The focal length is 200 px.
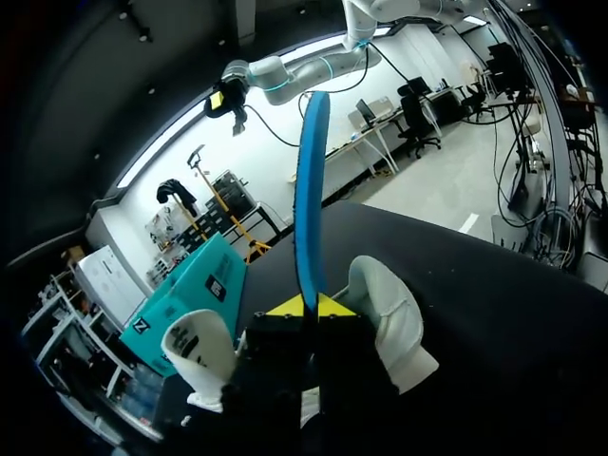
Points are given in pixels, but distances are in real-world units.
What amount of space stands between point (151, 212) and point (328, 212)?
3519 mm

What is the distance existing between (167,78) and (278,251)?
3.375 m

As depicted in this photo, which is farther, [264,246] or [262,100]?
[262,100]

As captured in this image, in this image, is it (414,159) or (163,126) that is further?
(414,159)

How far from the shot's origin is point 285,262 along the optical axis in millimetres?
503

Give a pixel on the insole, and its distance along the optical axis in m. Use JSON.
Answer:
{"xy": [311, 181], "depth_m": 0.088}

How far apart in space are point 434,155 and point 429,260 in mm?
2937

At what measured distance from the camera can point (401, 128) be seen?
2778mm

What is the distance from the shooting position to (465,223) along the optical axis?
115.2 cm

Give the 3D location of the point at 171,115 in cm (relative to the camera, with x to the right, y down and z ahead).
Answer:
(-212.2, -161.2, 216.8)

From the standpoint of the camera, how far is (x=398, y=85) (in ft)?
10.210

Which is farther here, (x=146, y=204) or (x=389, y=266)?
(x=146, y=204)

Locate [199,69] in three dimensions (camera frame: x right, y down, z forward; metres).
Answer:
(-1.739, -2.354, 2.056)

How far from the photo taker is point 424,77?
9.901 ft

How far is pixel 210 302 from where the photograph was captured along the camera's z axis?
34.0cm

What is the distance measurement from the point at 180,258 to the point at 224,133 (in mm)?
2161

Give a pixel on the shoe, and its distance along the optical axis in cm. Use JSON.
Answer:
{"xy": [390, 319], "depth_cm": 9.5}

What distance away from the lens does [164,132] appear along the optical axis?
84.22 inches

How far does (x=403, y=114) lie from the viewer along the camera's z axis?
2672 millimetres
